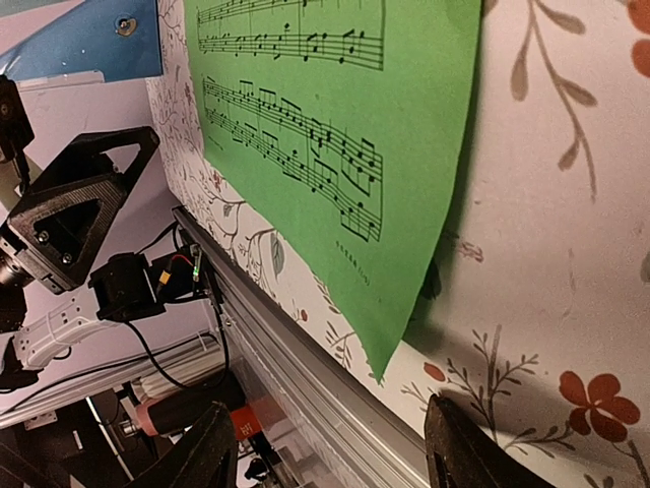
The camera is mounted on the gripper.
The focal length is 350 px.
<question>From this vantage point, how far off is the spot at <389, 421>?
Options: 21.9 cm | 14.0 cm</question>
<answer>14.0 cm</answer>
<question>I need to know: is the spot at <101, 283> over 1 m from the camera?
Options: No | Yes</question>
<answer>No</answer>
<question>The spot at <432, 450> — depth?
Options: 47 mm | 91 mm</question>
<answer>91 mm</answer>
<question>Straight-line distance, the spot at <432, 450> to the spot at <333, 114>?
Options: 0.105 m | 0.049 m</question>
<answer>0.105 m</answer>
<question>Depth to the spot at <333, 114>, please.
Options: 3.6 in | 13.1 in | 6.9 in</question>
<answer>3.6 in</answer>
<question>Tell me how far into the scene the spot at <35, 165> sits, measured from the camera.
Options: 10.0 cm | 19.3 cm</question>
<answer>19.3 cm</answer>
